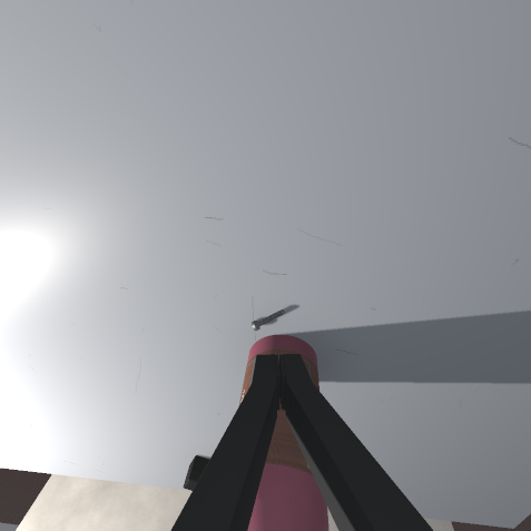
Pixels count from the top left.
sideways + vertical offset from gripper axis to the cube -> Left 3 inches and down 9 inches.
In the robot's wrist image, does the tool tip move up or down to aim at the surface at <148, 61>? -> Up.
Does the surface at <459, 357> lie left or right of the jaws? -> Right.
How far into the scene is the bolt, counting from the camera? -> Around 8 inches.
